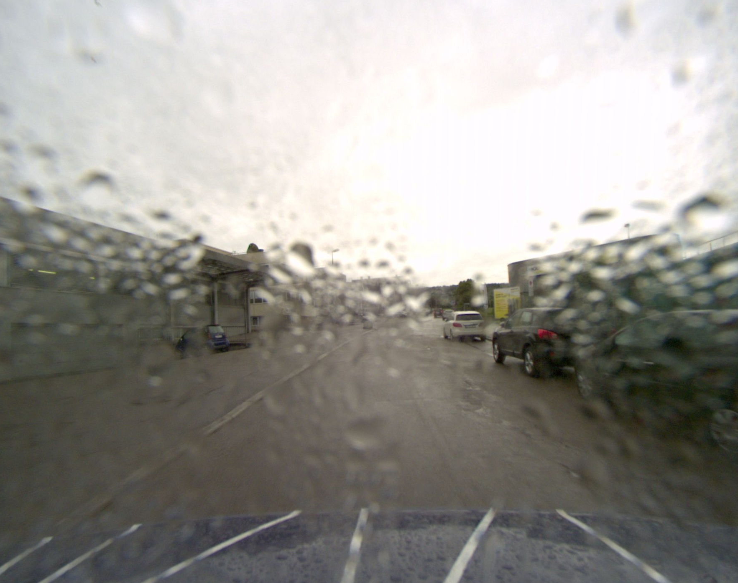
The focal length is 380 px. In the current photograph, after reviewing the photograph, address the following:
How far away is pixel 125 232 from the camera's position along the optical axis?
22.3 meters

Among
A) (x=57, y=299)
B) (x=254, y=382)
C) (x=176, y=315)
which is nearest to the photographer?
(x=254, y=382)

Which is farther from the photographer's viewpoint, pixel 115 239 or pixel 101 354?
pixel 115 239

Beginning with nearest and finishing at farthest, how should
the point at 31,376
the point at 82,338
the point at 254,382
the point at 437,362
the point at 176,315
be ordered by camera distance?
the point at 254,382
the point at 437,362
the point at 31,376
the point at 82,338
the point at 176,315

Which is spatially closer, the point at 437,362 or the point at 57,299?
the point at 437,362

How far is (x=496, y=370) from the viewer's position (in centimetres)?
995

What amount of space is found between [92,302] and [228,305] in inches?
458

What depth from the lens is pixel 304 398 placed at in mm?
7655

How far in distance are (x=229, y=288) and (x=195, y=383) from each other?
23.5m

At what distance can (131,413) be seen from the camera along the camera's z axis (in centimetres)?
644

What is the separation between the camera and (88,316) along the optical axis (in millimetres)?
19670

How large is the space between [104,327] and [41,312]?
11.1ft

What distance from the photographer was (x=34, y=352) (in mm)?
17249

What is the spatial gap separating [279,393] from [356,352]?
330 inches

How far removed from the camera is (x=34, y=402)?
743 centimetres

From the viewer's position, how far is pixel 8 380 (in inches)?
626

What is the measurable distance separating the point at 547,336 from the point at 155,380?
9738 millimetres

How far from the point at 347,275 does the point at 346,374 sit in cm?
6069

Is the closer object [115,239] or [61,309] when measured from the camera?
[61,309]

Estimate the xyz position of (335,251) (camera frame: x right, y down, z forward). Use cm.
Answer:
(-347, -402, 3969)

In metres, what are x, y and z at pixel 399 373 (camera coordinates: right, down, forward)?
(0.79, 2.19, 9.96)

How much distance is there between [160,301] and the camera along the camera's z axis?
24254mm

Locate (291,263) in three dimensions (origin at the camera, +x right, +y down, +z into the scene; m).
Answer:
(-10.05, -3.42, 49.28)
